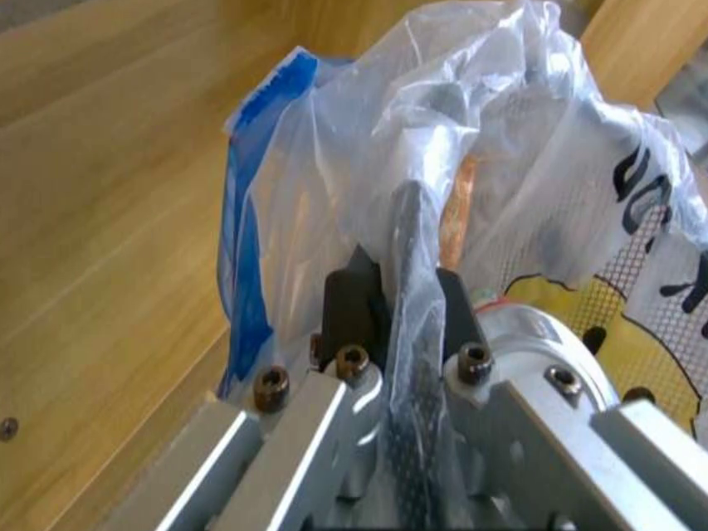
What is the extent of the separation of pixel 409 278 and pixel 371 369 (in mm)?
25

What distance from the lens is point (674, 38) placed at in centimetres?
103.8

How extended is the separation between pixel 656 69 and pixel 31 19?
1362 mm

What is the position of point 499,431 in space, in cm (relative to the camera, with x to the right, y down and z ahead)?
(3.1, 2.7, 8.8)

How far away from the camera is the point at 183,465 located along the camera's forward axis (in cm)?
7.6

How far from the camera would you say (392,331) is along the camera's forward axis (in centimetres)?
11.2

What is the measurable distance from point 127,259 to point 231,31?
338 millimetres

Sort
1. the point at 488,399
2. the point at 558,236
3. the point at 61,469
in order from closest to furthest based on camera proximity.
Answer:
the point at 488,399, the point at 558,236, the point at 61,469

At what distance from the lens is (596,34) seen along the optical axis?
43.73 inches

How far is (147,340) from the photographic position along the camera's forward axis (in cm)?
38.1

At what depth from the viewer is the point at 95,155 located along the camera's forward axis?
1.464 ft

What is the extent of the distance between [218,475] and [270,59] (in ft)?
2.02

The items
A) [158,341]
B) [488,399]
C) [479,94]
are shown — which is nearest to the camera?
[488,399]

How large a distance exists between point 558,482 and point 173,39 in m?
0.63

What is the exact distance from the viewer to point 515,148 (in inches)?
8.34

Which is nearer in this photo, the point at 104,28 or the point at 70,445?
the point at 70,445

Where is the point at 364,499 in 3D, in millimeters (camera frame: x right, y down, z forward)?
(3, 42, 96)

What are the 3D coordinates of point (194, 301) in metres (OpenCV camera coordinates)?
(-0.164, 0.028, 0.413)

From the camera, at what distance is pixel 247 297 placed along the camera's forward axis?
183mm

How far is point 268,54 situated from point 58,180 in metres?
0.33

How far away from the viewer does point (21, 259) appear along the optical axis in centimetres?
37.4

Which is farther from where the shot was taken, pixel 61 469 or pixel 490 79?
pixel 61 469

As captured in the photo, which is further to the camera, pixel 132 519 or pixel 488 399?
pixel 488 399
